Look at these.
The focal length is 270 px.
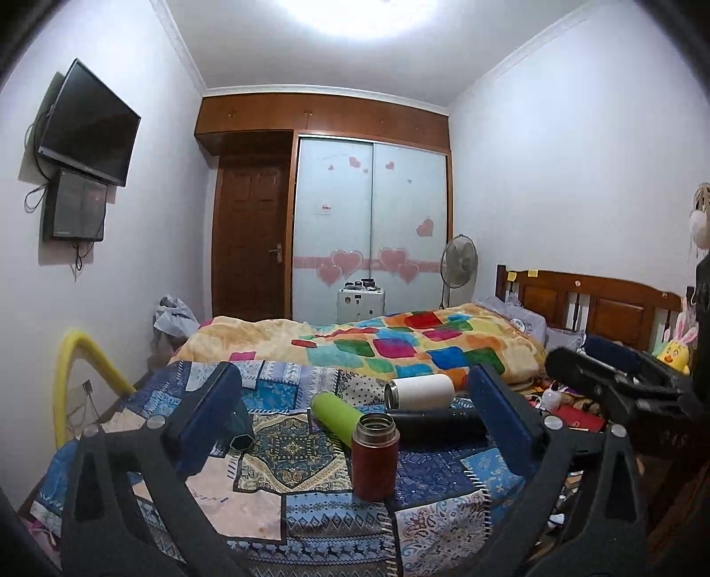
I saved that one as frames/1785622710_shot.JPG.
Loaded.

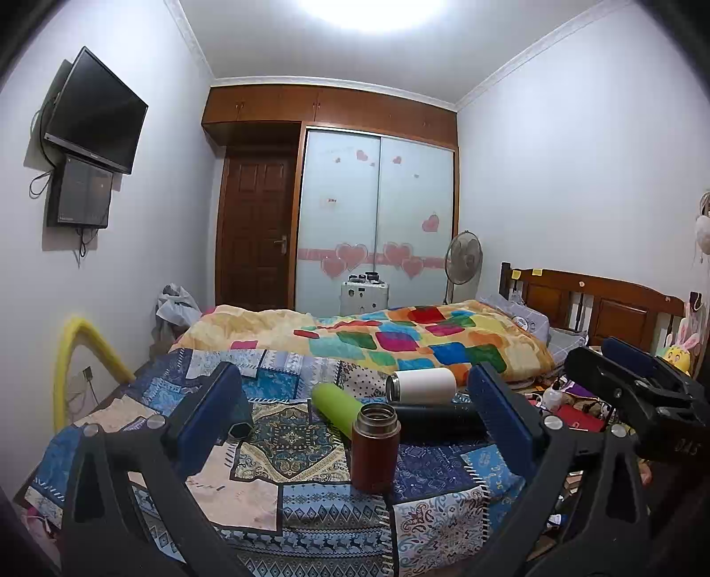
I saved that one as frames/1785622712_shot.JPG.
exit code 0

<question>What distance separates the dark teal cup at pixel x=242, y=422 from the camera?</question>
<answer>Depth: 0.38 meters.</answer>
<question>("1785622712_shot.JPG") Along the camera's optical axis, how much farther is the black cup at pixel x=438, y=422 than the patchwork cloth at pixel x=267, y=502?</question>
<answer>Approximately 0.16 meters.</answer>
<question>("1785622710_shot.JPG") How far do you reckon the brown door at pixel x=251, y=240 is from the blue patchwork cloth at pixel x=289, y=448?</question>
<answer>Best guess: 2.72 meters.</answer>
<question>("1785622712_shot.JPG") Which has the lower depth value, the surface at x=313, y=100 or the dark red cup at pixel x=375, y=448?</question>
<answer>Going with the dark red cup at pixel x=375, y=448.</answer>
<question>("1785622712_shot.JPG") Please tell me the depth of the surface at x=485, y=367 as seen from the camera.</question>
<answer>0.11 meters from the camera.</answer>
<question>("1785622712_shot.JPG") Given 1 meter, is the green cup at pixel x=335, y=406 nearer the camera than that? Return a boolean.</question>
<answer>True</answer>
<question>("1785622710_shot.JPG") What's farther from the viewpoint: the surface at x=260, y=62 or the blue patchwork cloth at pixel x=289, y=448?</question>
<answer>The surface at x=260, y=62, I'd say.</answer>
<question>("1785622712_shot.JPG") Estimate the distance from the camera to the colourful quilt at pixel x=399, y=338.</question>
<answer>That's 1.08 meters.</answer>
